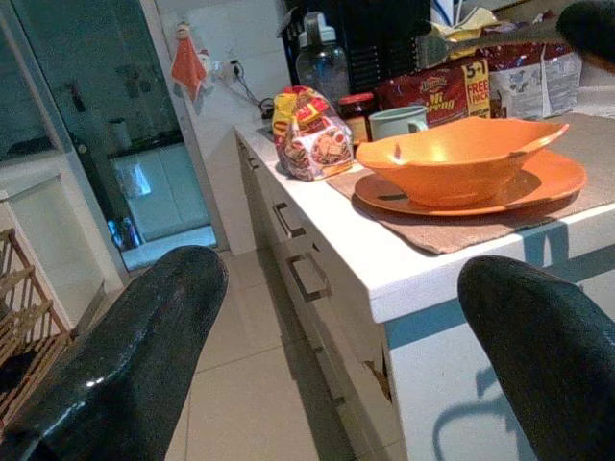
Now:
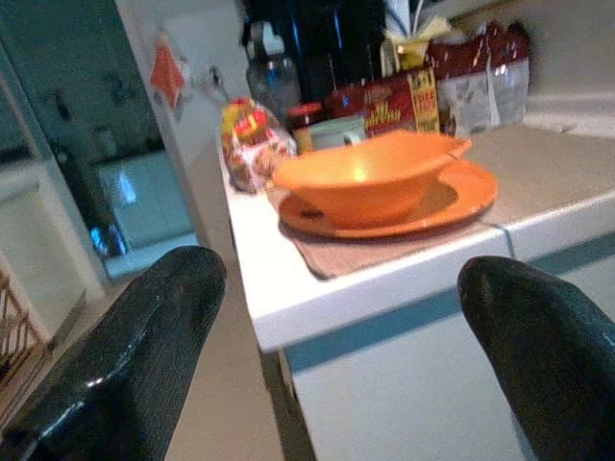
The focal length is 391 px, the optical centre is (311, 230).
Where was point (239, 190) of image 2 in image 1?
[293, 177]
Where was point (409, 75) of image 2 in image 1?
[464, 64]
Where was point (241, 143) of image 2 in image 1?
[301, 130]
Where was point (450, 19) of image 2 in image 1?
[493, 11]
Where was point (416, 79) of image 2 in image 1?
[470, 68]
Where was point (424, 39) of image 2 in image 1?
[473, 30]
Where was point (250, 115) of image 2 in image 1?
[309, 103]
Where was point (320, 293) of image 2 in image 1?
[433, 267]
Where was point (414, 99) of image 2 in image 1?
[468, 89]
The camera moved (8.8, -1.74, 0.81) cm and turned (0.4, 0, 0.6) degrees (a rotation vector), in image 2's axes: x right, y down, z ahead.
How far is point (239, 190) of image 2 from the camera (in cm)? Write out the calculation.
Same point in image 1: (293, 177)
Lens distortion: small
Without the rotation = (293, 177) rotated by (-0.4, 0, -0.6) degrees = (292, 180)
Parallax in x = 292 − 239 = 53 px
Pixels from centre = 292 − 311 = -19 px
Depth = (focal length × move right − pixels from centre × move ahead) / parallax = (391 × 8.8 − (-19) × 0.81) / 53 = (3440.8 − (-15.39)) / 53 = 3456.19 / 53 = 65.2 cm
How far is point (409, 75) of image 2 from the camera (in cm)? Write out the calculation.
Same point in image 1: (464, 64)
Lens distortion: small
Without the rotation = (464, 64) rotated by (-0.4, 0, -0.6) degrees = (462, 66)
Parallax in x = 462 − 409 = 53 px
Pixels from centre = 462 − 311 = 151 px
Depth = (focal length × move right − pixels from centre × move ahead) / parallax = (391 × 8.8 − 151 × 0.81) / 53 = (3440.8 − 122.31) / 53 = 3318.49 / 53 = 62.6 cm
